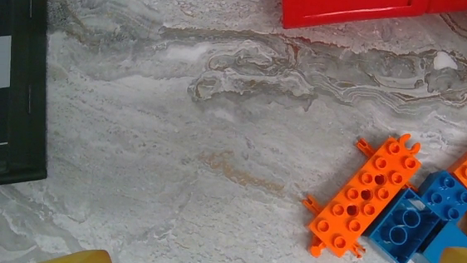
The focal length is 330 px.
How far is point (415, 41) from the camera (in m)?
0.29
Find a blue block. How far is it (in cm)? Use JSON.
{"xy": [406, 223], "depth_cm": 23.8}
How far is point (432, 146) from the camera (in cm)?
27.1
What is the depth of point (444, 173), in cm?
24.5
